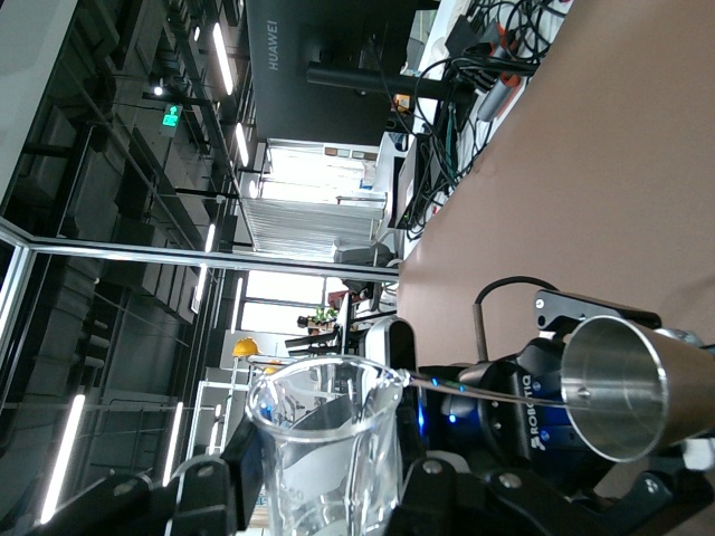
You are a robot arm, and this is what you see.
The surface at column 531, row 233 and the surface at column 419, row 308: distance? Answer in centimeters.
57.7 centimetres
The surface at column 390, row 74 vs the surface at column 531, row 233: how much deeper into the scene is the first? Answer in centimeters.
30.7 centimetres
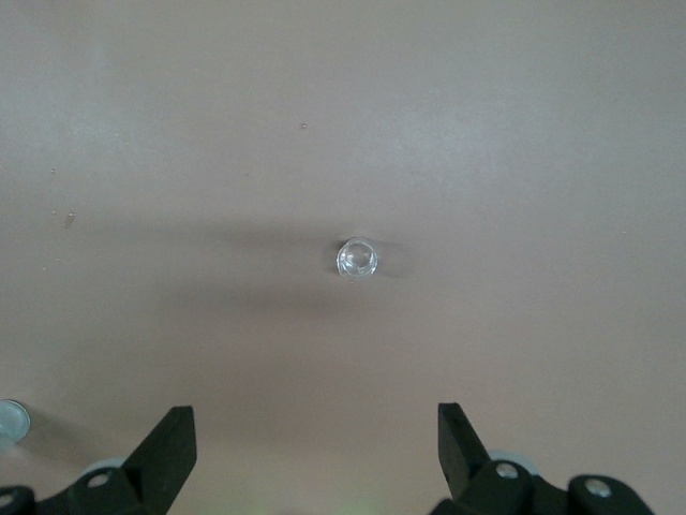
The surface at column 597, row 437 and the surface at column 619, row 300: distance? Answer in centimeters.
21.4 centimetres
